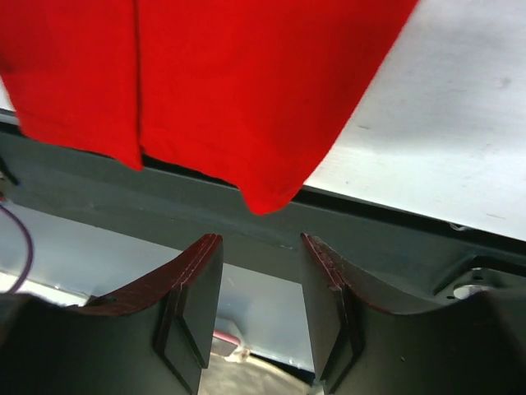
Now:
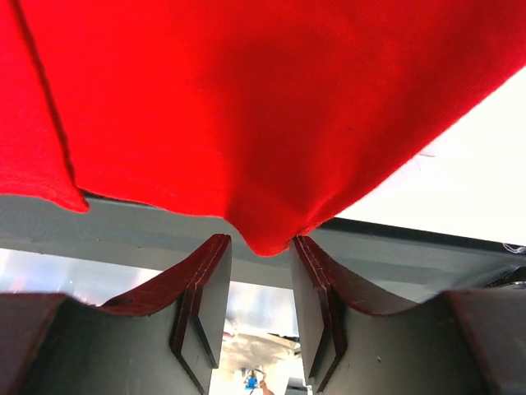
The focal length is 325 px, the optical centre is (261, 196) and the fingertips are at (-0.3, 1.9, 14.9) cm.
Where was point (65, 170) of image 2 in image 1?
[135, 128]
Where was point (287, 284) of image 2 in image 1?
[296, 280]
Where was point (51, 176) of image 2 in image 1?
[124, 133]
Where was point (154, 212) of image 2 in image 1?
[190, 184]
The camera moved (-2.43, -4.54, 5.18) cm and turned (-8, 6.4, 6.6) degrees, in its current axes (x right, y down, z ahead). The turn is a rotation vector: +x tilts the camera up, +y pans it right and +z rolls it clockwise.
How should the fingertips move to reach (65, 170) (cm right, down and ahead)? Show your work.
Same point in image 1: (135, 128)
Lens distortion: small
With the camera's turn undone = (135, 128) rotated by (8, -6.4, -6.6) degrees = (75, 93)
Disparity in y = 93 - 170 = -77 px
Pixels from centre = 93 - 196 = -103 px
Depth = (focal length * move down - pixels from centre * move ahead) / disparity = (325 * (-4.54) - (-103) * 5.18) / (-77) = (-1475.5 - (-533.54)) / (-77) = -941.96 / (-77) = 12.2 cm
Right of the camera = (x - centre x) * depth / focal length = (65 - 261) * 12.2 / 325 = -7.4 cm
Down from the camera = (y - centre y) * depth / focal length = (170 - 196) * 12.2 / 325 = -1.0 cm
From the fingertips = (right, down, depth) - fingertips = (-7.4, -1.0, 12.2) - (-0.3, 1.9, 14.9) = (-7.1, -2.9, -2.7) cm
Between the fingers? no
